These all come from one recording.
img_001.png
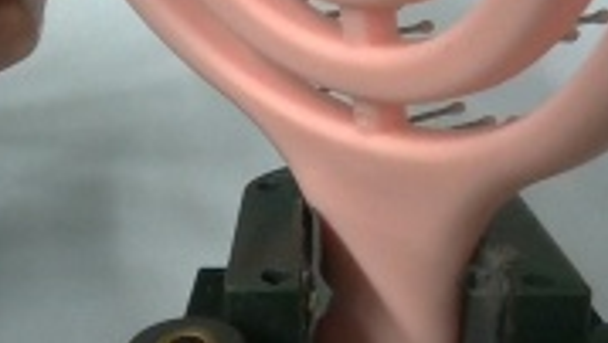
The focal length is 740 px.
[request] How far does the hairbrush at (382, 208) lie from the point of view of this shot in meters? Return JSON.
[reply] {"value_m": 0.08}
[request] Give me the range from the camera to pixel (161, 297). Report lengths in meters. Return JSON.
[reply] {"value_m": 0.23}
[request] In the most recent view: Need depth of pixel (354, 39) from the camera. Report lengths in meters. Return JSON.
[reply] {"value_m": 0.07}
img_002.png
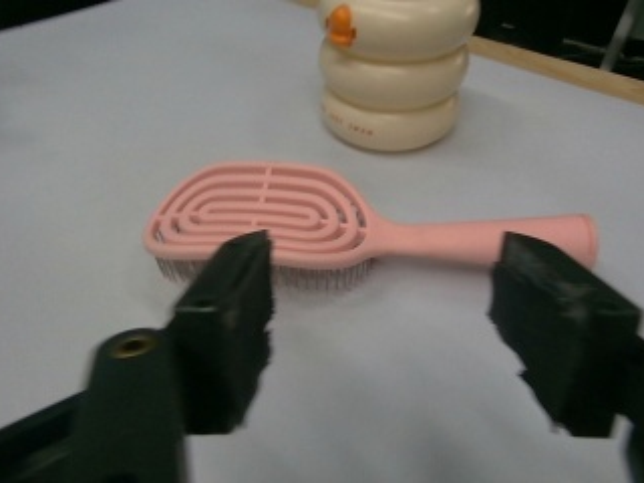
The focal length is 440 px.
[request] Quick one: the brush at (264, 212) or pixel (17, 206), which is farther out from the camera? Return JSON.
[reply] {"value": "pixel (17, 206)"}
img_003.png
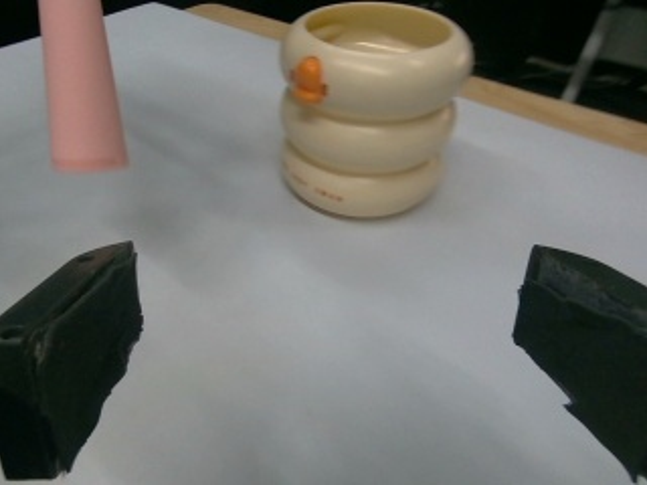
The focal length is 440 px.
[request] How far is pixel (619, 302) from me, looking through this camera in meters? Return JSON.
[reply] {"value_m": 0.07}
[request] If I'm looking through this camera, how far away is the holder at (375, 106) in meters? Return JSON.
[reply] {"value_m": 0.22}
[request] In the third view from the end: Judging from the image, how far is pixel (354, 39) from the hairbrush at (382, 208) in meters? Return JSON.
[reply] {"value_m": 0.02}
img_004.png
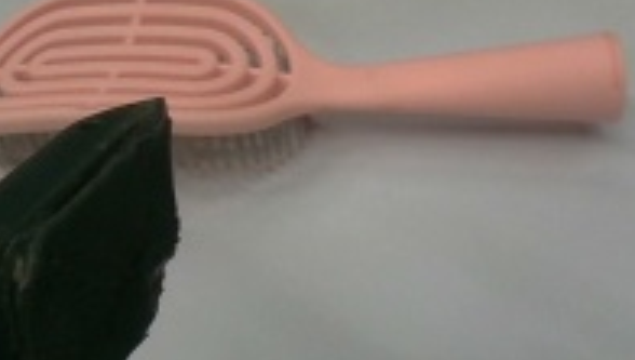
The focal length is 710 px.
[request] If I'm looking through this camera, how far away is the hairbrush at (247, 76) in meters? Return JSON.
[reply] {"value_m": 0.24}
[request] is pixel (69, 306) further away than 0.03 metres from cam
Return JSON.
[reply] {"value": true}
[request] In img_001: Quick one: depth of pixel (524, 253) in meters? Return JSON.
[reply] {"value_m": 0.08}
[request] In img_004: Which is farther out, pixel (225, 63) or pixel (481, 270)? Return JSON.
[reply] {"value": "pixel (225, 63)"}
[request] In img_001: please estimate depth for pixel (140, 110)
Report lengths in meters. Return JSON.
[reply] {"value_m": 0.29}
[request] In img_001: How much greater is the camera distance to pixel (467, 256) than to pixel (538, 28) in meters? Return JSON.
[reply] {"value_m": 0.02}
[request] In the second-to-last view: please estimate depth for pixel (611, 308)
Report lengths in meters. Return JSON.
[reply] {"value_m": 0.07}
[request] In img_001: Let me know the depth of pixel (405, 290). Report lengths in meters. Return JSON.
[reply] {"value_m": 0.08}
